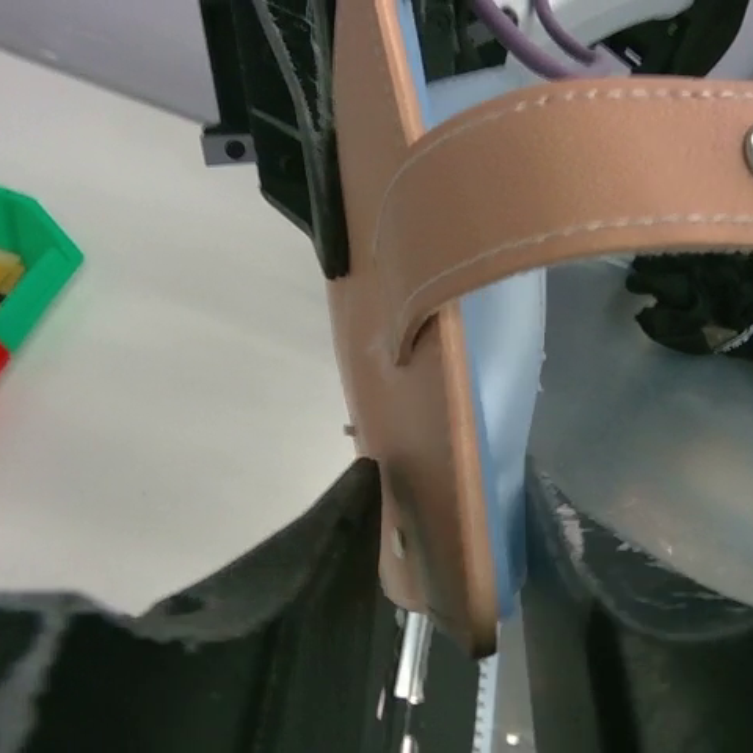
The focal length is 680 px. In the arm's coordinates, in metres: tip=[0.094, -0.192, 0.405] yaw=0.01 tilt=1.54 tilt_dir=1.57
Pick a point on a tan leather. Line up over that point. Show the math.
Tan leather: pixel (589, 168)
Where the gripper would land: (446, 463)
Error right in the picture ≈ -0.005 m (measured parallel to the ground, though from here the point appears right of the landing spot)
Error up in the picture ≈ -0.002 m
Picture right, in the arm's axes = (cos(yaw), sin(yaw)) = (cos(0.01), sin(0.01)) = (1.000, 0.010)
Picture up, in the arm's axes = (-sin(yaw), cos(yaw)) = (-0.010, 1.000)
Move = error right × picture right + error up × picture up = -0.005 × (1.000, 0.010) + (-0.002) × (-0.010, 1.000) = (-0.005, -0.002) m
Goal = tip + move = (0.094, -0.192) + (-0.005, -0.002) = (0.089, -0.194) m
Length of the move = √((-0.005)² + (-0.002)²) = 0.005 m
Lined up before moving (within 0.02 m)? 0.005 < 0.02, so yes
